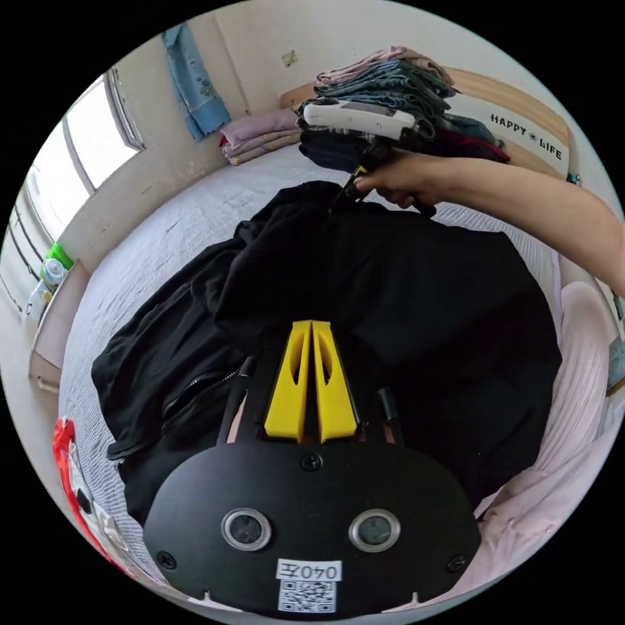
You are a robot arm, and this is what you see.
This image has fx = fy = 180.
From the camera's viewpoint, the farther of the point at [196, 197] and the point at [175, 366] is the point at [196, 197].
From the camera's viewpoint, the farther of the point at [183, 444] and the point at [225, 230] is the point at [225, 230].
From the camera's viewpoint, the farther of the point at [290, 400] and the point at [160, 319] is the point at [160, 319].
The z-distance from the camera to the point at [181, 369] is 174 millimeters.
